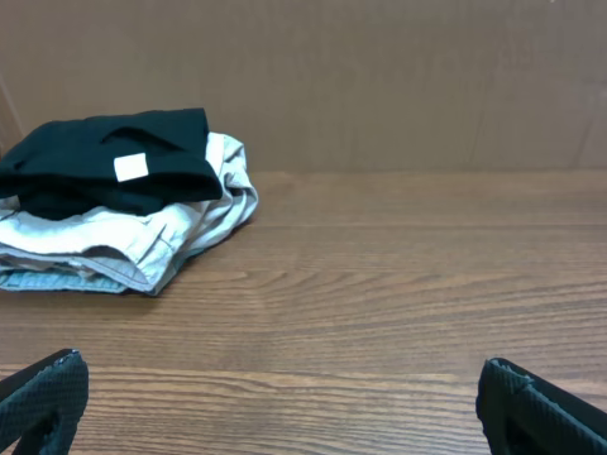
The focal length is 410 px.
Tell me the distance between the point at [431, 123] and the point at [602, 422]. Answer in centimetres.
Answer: approx. 54.6 cm
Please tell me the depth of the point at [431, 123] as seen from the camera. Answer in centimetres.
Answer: approx. 56.8 cm
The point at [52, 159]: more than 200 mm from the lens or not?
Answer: yes
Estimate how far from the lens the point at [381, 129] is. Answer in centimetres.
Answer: approx. 57.6 cm
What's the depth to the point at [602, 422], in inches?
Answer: approx. 2.6 in
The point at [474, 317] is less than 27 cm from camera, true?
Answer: no
